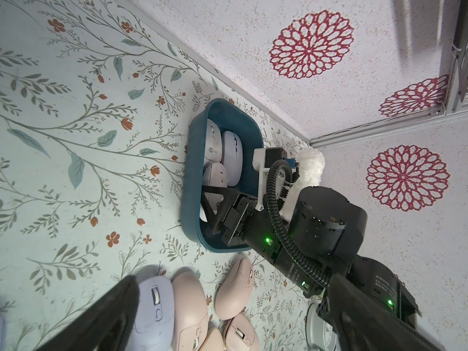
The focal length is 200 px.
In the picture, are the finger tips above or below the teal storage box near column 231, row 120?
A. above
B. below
B
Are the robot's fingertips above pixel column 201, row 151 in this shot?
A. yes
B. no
B
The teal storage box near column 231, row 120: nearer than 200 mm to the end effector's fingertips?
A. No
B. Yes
A
